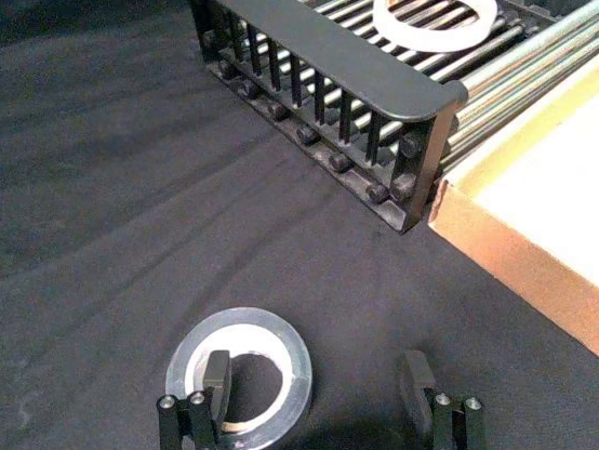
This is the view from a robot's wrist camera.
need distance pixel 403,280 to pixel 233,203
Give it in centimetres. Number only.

11.0

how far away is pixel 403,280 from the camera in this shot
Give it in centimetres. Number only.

22.1

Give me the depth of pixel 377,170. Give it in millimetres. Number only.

240

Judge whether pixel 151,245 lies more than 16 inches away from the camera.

no

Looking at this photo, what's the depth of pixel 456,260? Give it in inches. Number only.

8.9

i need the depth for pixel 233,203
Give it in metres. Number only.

0.259

